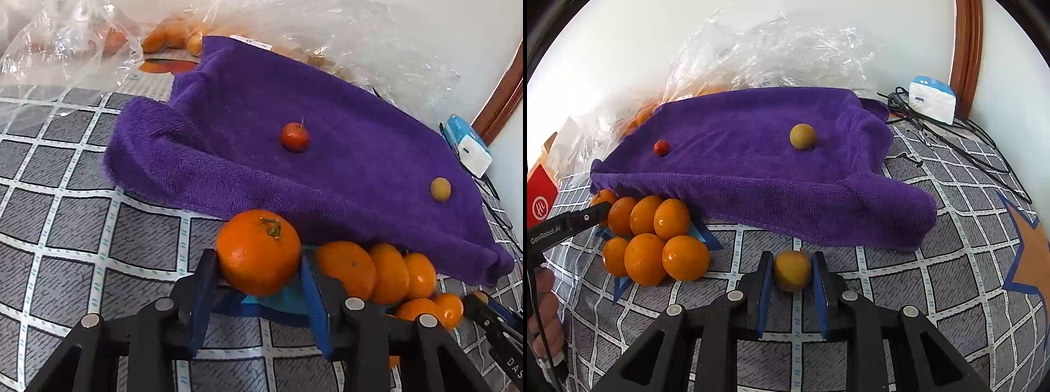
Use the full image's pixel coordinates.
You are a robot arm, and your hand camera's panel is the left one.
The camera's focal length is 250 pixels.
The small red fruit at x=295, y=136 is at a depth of 19.4 centimetres.
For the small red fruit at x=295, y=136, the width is 2.4 centimetres.
